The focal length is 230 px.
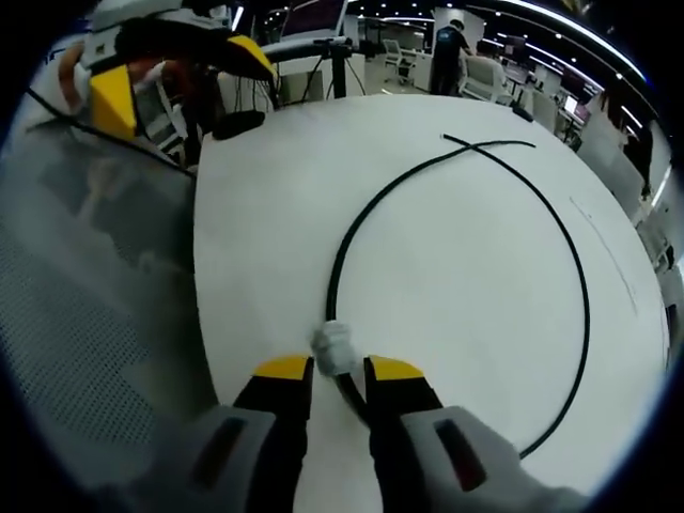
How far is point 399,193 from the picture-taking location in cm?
21.9

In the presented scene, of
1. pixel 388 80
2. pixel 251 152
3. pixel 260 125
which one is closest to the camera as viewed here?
pixel 251 152

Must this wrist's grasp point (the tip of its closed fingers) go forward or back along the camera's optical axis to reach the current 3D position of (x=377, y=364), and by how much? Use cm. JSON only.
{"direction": "back", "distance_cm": 2.9}

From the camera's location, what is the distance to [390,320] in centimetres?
14.6

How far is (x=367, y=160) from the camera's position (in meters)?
0.254

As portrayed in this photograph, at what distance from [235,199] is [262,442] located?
9.14 inches

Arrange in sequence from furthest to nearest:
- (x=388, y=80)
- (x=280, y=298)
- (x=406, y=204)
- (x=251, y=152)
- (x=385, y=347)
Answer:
1. (x=388, y=80)
2. (x=251, y=152)
3. (x=406, y=204)
4. (x=280, y=298)
5. (x=385, y=347)

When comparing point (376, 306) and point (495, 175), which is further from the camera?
point (495, 175)

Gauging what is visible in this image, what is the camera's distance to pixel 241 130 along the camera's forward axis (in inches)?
12.77

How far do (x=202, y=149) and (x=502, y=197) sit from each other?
1.562 feet

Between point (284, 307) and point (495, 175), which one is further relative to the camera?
point (495, 175)

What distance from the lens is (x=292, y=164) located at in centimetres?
25.5

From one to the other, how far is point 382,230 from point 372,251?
25 mm

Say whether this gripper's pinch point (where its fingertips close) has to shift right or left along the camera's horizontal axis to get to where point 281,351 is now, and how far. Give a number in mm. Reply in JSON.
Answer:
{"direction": "left", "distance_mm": 43}

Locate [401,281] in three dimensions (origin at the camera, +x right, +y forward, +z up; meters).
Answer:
(0.044, 0.163, -0.017)

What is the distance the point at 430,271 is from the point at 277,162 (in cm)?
21.9

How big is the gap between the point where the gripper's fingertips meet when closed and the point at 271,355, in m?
0.050

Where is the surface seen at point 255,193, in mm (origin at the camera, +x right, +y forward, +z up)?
(-93, 224, 70)

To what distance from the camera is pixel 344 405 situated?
4.50 inches

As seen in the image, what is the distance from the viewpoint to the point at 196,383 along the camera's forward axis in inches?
4.83

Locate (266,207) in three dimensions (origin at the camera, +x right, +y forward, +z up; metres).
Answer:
(-0.074, 0.210, 0.050)

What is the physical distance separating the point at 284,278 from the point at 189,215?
0.173 metres

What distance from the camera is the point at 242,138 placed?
12.37 inches

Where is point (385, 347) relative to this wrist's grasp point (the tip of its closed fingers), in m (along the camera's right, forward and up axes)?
(0.024, 0.010, 0.005)

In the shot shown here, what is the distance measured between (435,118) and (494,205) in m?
0.267

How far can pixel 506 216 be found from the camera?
0.204 meters
